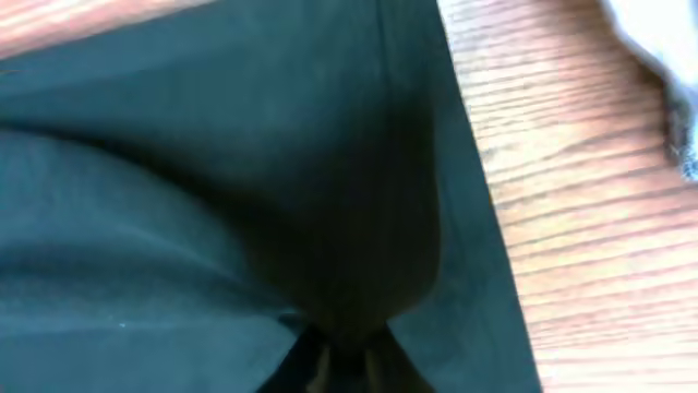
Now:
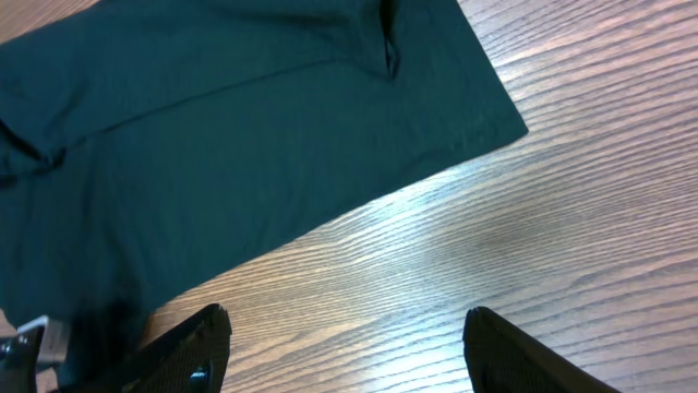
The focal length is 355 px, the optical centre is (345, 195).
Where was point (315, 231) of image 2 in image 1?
out of view
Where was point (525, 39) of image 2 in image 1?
[578, 334]
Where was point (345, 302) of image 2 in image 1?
out of view
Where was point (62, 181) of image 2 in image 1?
out of view
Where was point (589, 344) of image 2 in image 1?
out of view
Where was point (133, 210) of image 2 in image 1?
out of view
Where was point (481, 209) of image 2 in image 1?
out of view
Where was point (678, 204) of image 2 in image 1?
out of view
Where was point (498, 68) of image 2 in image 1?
[537, 357]
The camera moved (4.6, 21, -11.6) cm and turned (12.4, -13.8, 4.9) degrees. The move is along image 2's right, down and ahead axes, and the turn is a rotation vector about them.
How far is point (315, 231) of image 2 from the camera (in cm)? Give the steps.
In image 1: out of view, so can't triangulate
Depth ~ 31.3 cm
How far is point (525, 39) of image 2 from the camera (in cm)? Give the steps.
In image 1: (578, 334)
Lens distortion: small
With the camera's turn undone = (578, 334) rotated by (-12.4, 13.8, -4.9) degrees = (796, 450)
Parallax in y = 450 - 39 = 411 px
Pixels from centre = 450 - 195 = 255 px
Depth = (focal length * move down - pixels from centre * move ahead) / parallax = (355 * 21 - 255 * (-11.6)) / 411 = (7455 - (-2958)) / 411 = 10413 / 411 = 25.3 cm
